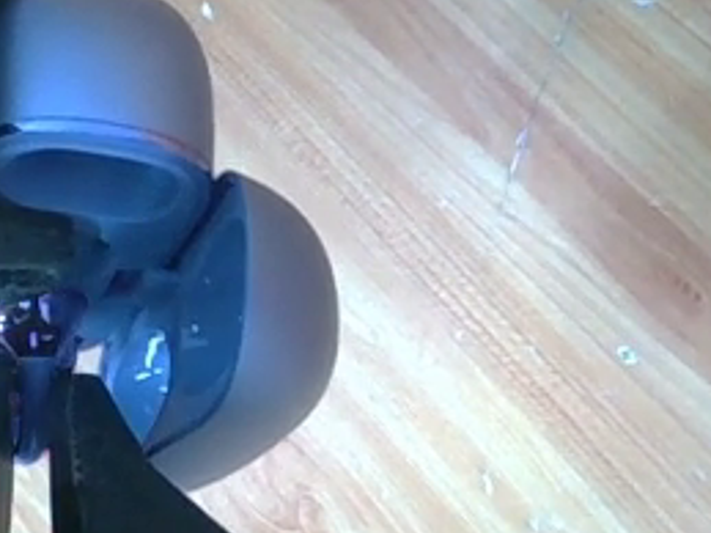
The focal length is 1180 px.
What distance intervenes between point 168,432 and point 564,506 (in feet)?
0.38

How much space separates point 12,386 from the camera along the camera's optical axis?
0.429 ft

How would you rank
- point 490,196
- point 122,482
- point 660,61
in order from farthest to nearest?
point 490,196
point 660,61
point 122,482

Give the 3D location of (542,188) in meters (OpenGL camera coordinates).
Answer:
(0.029, 0.013, -0.207)

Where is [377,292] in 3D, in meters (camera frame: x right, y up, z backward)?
(0.003, -0.005, -0.234)

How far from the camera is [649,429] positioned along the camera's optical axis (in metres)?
0.21

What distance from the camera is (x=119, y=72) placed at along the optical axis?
118mm

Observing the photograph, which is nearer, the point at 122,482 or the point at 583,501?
the point at 122,482

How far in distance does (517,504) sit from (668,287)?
0.05 meters

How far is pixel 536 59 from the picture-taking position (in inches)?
7.92

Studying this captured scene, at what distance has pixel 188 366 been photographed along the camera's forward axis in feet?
0.40

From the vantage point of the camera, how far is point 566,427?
0.714 feet

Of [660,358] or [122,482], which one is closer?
[122,482]

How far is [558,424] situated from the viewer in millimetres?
218

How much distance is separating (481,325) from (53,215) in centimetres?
11.5

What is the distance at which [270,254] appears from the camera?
0.12 meters

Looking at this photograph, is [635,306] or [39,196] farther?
[635,306]

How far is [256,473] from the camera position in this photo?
26.9cm

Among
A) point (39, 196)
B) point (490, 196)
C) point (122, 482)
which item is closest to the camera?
point (122, 482)

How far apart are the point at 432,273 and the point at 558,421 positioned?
1.32 inches

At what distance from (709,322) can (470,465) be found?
0.182ft

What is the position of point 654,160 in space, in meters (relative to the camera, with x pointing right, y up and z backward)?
(0.044, 0.016, -0.195)

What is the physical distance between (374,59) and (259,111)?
30 millimetres
